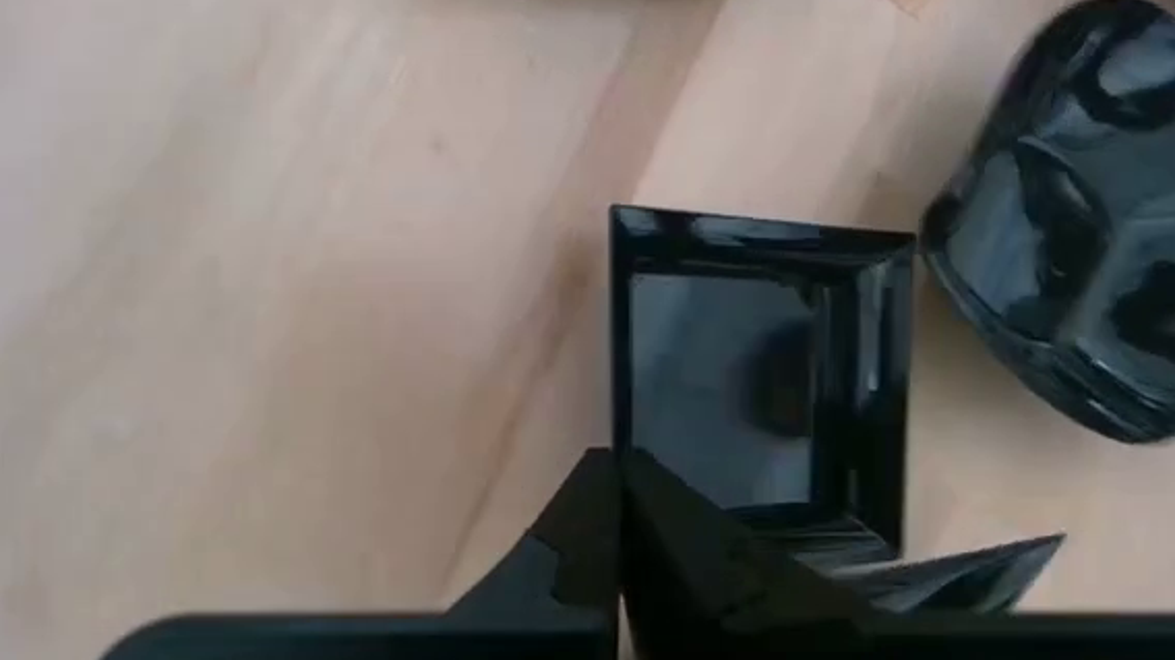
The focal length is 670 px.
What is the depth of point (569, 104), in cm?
12.1
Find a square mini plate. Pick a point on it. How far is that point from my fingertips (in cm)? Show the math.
Where the fingertips would meet: pixel (621, 485), depth ≈ 11.0 cm
Square mini plate: pixel (758, 303), depth ≈ 13.0 cm
Ahead = object depth - fingertip depth = 13.0 - 11.0 = 2.0 cm
Right of the fingertips ≈ 2.8 cm
Down from the fingertips ≈ -3.2 cm
Total distance = √(ahead² + right² + down²) = √(2.0² + 2.8² + (-3.2)²) = 4.7 cm
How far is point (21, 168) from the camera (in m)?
0.096
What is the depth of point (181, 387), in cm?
10.3
